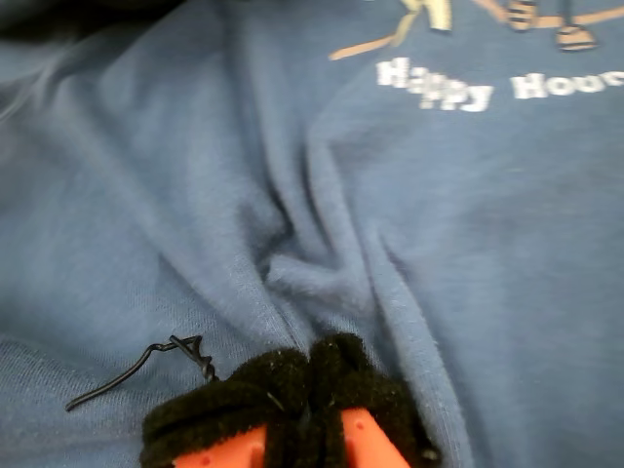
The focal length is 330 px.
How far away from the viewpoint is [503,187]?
11.2 cm

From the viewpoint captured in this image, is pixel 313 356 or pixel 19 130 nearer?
pixel 313 356

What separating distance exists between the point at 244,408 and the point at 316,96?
10.4 centimetres

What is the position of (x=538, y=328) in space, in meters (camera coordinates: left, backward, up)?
(-0.077, -0.100, -0.029)

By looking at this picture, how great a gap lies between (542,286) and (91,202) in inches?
5.99

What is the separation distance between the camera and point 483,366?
9.8 centimetres

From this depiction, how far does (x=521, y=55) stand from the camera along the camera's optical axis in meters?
0.125

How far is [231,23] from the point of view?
0.437 ft

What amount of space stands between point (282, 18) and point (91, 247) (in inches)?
4.43

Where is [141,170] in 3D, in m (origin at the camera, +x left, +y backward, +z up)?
(0.051, -0.118, 0.022)

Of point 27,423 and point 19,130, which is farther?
point 19,130

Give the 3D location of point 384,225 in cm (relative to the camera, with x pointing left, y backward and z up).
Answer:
(-3.3, -11.0, 0.2)

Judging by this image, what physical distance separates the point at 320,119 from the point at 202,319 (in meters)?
0.079

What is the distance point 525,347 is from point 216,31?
0.511ft

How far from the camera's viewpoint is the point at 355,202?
112 mm

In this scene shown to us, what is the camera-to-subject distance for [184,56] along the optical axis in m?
0.133

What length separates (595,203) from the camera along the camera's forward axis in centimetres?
10.6

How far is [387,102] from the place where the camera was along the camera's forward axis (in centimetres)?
12.4

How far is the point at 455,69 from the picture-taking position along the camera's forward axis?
0.417 ft

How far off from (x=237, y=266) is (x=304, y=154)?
45 mm
